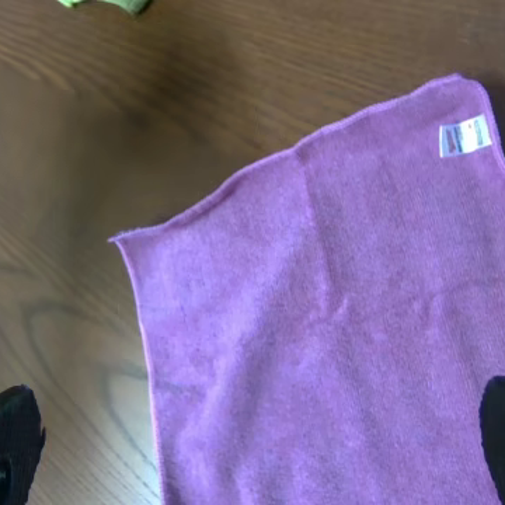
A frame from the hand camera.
Lining up the fingers on the white tag @ (x=465, y=138) means moving them 14.8 cm to the right and 1.2 cm up.
Along where the gripper points, the separation between its tips and the white tag @ (x=465, y=138) is 24.8 cm.
The separation between the fingertips and the purple cloth @ (x=348, y=288) measures 24.2 cm.
